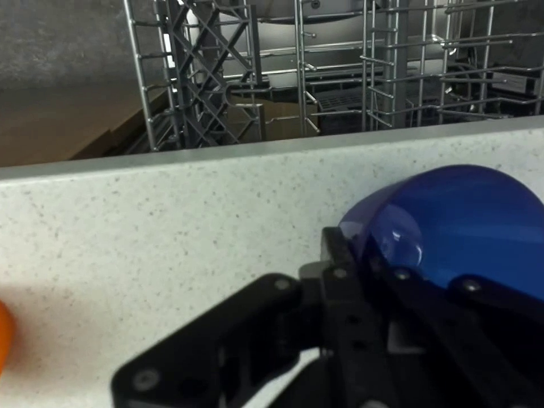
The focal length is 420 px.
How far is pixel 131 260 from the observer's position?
0.230m

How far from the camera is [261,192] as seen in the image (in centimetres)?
22.0

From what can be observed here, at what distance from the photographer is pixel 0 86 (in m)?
1.021

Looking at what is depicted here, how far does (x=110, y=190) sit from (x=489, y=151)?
0.199 meters

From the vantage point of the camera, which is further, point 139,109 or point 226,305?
point 139,109

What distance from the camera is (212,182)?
216 mm

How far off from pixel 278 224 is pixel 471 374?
15.4cm

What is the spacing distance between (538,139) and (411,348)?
172mm

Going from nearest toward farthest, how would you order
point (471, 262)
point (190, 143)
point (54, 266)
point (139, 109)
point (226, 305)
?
point (226, 305) → point (471, 262) → point (54, 266) → point (190, 143) → point (139, 109)

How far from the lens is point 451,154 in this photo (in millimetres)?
219

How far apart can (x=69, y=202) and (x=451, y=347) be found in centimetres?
19.4

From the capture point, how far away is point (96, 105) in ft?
1.755

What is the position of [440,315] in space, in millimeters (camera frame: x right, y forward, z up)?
(40, 99, -27)

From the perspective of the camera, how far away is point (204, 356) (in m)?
0.092

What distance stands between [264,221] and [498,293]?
130mm

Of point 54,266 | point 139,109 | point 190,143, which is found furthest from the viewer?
point 139,109

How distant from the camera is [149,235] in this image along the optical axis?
8.87 inches

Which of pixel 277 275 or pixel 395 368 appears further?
pixel 277 275

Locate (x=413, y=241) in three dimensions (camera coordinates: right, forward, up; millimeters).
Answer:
(72, 213, -19)

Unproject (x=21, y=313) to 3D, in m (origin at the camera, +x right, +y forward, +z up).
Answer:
(-0.145, 0.238, -0.063)

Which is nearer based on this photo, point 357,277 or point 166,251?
point 357,277

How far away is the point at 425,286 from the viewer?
0.400 feet
